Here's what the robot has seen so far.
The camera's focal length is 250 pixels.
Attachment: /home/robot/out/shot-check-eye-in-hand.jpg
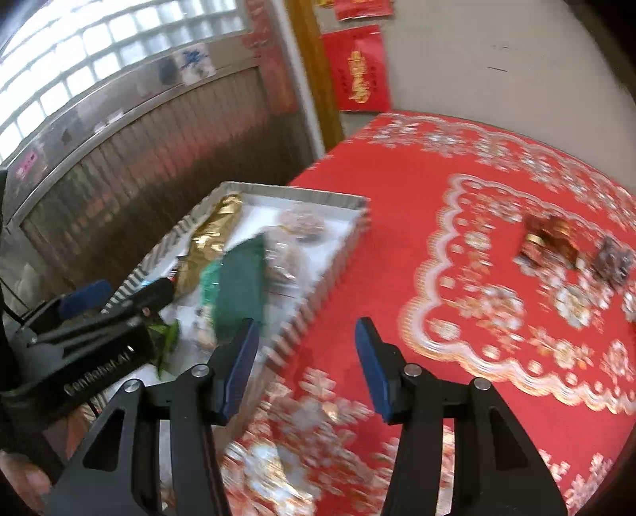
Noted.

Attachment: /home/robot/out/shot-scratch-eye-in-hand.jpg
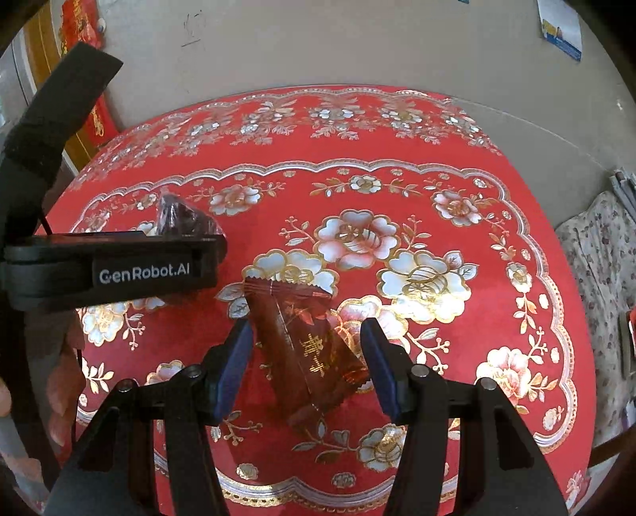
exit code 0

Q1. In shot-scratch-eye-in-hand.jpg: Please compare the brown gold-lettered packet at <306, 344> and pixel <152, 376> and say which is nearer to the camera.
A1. The brown gold-lettered packet at <306, 344>.

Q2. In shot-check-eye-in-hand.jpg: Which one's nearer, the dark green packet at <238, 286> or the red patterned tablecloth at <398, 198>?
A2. The dark green packet.

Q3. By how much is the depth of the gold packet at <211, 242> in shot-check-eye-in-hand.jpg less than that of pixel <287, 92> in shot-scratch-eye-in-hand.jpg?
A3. 10 cm.

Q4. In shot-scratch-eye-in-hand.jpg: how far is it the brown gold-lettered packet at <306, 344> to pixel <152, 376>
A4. 11 cm.

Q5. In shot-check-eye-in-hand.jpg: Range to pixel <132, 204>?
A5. 36 cm.

